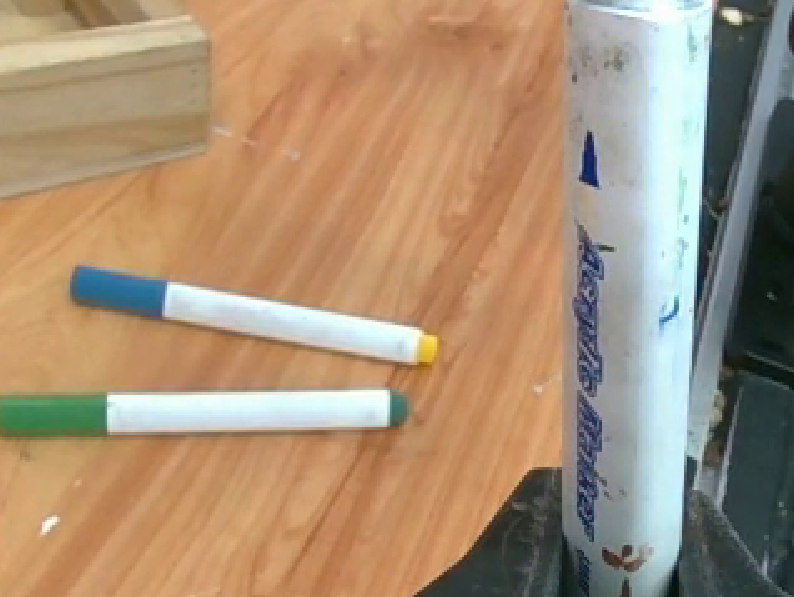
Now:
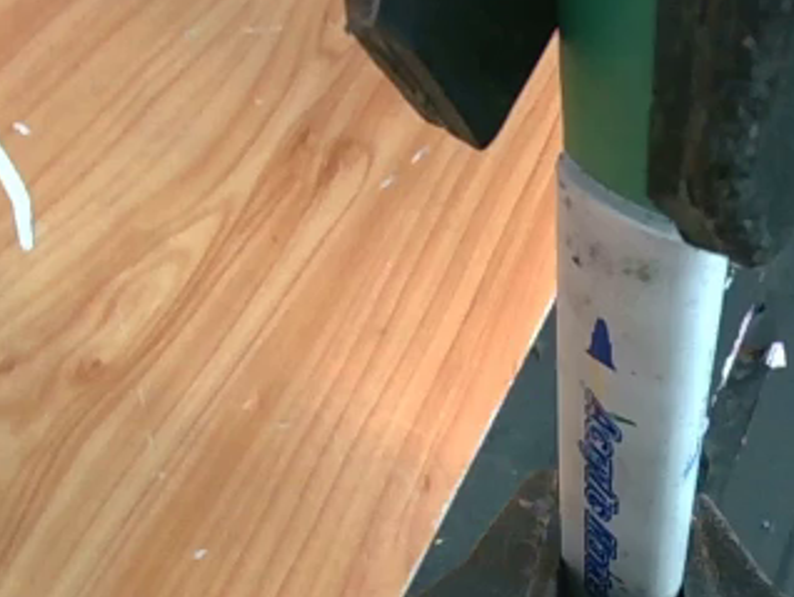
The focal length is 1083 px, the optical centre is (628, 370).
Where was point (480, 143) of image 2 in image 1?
moved
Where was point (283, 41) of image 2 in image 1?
out of view
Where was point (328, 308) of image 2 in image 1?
out of view
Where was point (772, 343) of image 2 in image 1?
out of view
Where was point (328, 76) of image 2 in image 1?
out of view
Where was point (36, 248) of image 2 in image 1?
out of view
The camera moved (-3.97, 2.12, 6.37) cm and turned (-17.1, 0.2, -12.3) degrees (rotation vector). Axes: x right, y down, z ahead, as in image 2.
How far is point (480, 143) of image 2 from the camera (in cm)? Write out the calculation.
In image 1: it moved, so can't triangulate
Depth ≈ 6.3 cm
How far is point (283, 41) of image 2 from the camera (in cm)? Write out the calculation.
In image 1: out of view, so can't triangulate
Depth ≈ 24.5 cm
